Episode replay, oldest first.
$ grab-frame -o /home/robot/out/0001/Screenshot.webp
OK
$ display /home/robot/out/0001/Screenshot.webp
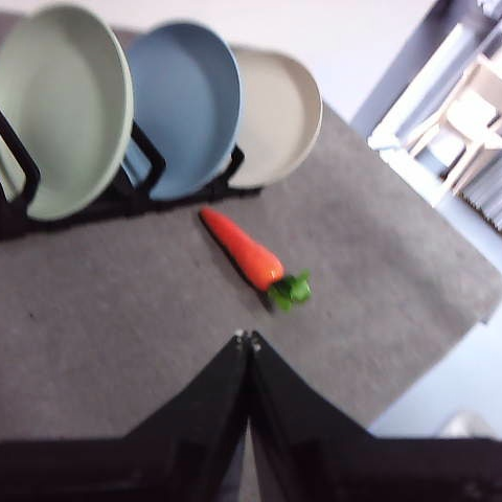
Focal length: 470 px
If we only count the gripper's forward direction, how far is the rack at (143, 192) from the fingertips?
16.3 inches

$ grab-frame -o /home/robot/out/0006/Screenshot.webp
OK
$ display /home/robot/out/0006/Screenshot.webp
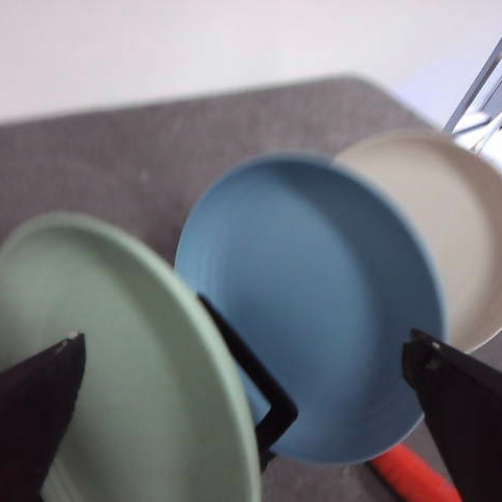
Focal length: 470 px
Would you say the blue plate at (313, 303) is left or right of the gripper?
Right

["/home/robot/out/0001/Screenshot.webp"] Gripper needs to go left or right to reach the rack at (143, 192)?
Left

